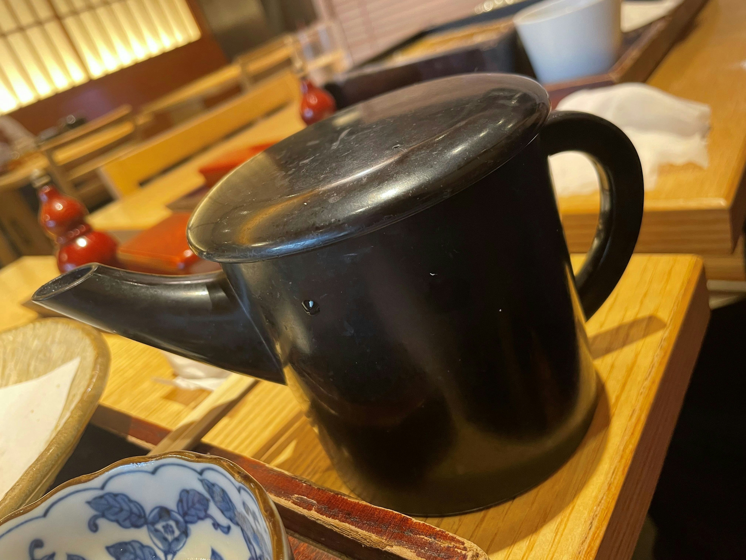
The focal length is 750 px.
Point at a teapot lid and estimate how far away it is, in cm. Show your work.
Position in the image: (369, 166)
Endpoints: (190, 240), (545, 94)
Apparent span = √((545 - 190)² + (240 - 94)²) = 384 px
Real span ≈ 12.8 cm
Depth = focal length × real span / apparent span = 750 × 12.8 / 384 = 25.0 cm
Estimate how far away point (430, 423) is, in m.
0.27
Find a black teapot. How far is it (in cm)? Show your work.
Position in the image: (401, 288)
Endpoints: (38, 302), (624, 266)
Apparent span = √((624 - 38)² + (302 - 266)²) = 587 px
Real span ≈ 21.0 cm
Depth = focal length × real span / apparent span = 750 × 21.0 / 587 = 26.8 cm
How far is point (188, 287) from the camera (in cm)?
29.5
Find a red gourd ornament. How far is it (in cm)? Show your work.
Position in the image: (71, 228)
Endpoints: (33, 179), (110, 266)
Apparent span = √((110 - 33)² + (266 - 179)²) = 116 px
Real span ≈ 7.8 cm
Depth = focal length × real span / apparent span = 750 × 7.8 / 116 = 50.4 cm
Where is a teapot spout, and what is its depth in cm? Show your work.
Position in the image: (167, 315)
Endpoints: (42, 286), (279, 362)
Apparent span = √((279 - 42)² + (362 - 286)²) = 249 px
Real span ≈ 9.7 cm
Depth = focal length × real span / apparent span = 750 × 9.7 / 249 = 29.2 cm
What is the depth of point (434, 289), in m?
0.25
